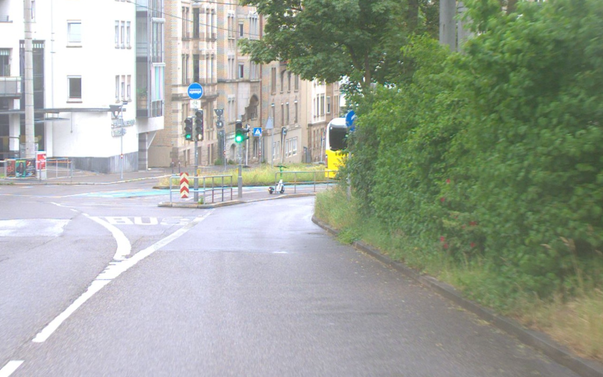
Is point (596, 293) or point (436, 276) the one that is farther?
point (436, 276)

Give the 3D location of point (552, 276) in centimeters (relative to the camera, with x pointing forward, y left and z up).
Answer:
(1498, -232, -81)

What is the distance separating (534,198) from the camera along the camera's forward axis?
1563cm

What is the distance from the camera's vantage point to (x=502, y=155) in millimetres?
17460

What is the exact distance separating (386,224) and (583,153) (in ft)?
57.4

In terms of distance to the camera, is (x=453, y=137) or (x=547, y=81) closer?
(x=547, y=81)

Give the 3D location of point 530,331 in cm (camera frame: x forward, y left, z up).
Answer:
(1440, -203, -126)

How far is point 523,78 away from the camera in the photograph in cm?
1583

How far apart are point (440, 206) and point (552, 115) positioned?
8.05 metres

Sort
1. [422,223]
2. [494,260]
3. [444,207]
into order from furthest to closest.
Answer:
[422,223] → [444,207] → [494,260]

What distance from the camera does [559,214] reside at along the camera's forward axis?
587 inches

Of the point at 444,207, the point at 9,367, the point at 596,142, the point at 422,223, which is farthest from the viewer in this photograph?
the point at 422,223

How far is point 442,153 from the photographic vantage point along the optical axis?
902 inches

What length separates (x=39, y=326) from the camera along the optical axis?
15.9 m

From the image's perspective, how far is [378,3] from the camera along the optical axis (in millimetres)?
40212

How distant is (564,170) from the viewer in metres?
14.7

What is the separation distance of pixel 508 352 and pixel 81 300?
6.78 metres

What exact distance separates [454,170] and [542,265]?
25.5ft

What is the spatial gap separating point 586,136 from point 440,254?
756cm

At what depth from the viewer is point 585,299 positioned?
14.4 metres

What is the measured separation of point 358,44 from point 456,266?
20552 mm

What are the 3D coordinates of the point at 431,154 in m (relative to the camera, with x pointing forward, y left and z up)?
(23.52, -1.89, 0.49)

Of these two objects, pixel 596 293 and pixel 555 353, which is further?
pixel 596 293
